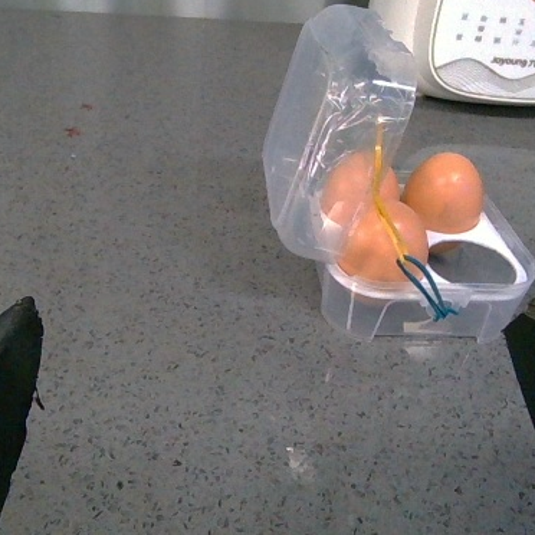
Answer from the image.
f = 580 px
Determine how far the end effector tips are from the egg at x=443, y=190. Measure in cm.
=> 21.7
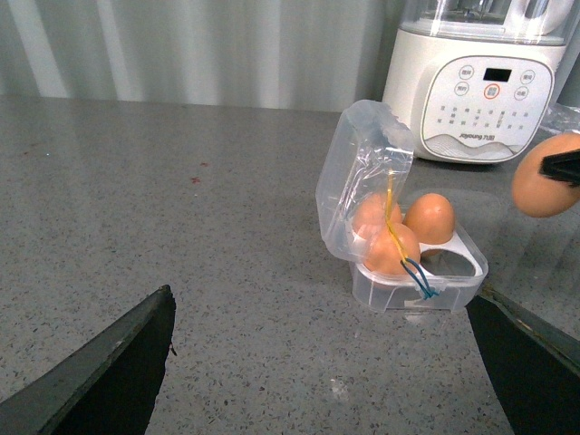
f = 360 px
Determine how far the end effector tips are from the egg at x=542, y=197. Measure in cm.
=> 22.1
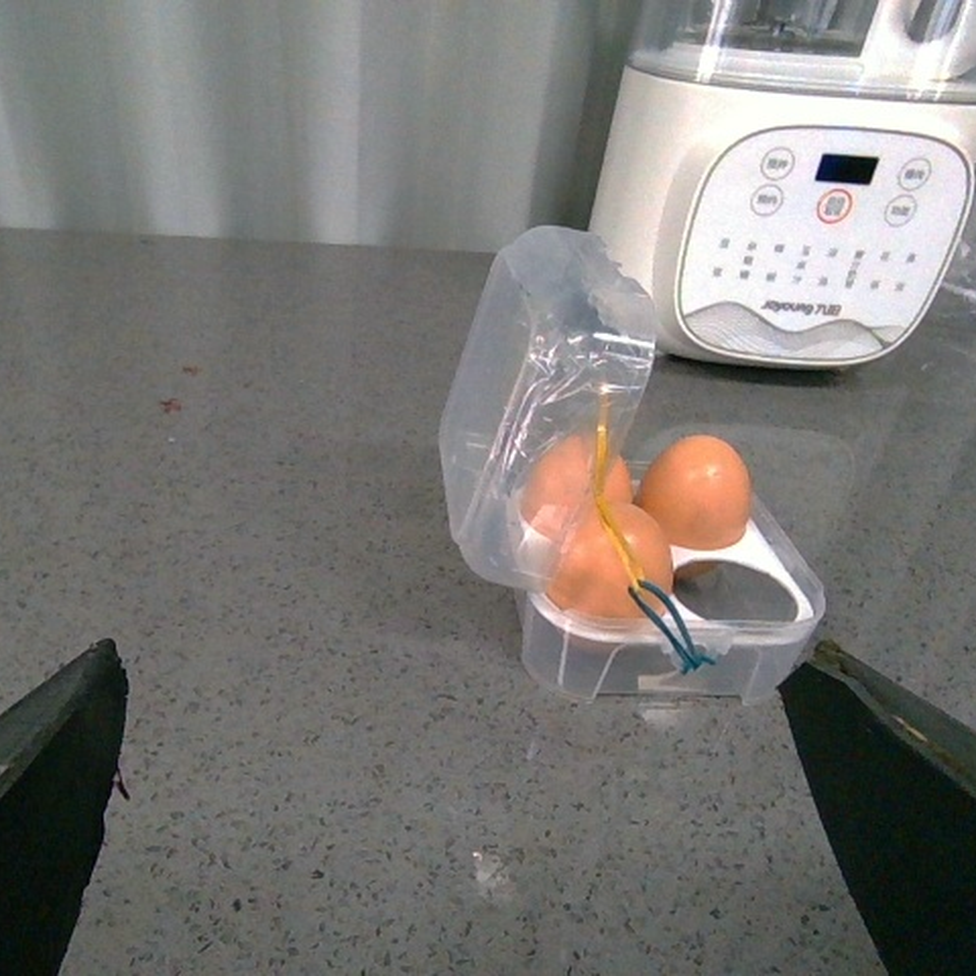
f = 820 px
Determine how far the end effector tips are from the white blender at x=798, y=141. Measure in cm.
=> 44.0
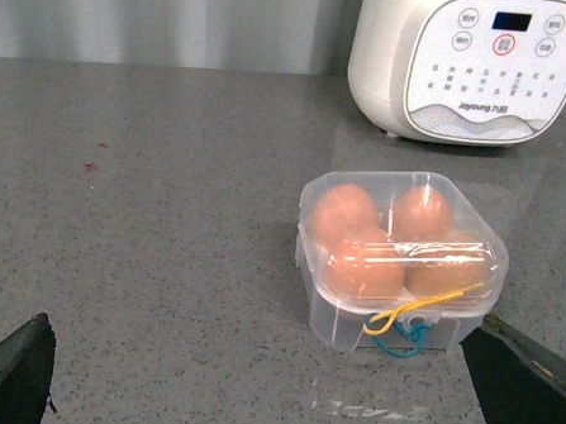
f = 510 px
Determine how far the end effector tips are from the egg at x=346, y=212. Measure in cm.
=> 20.4
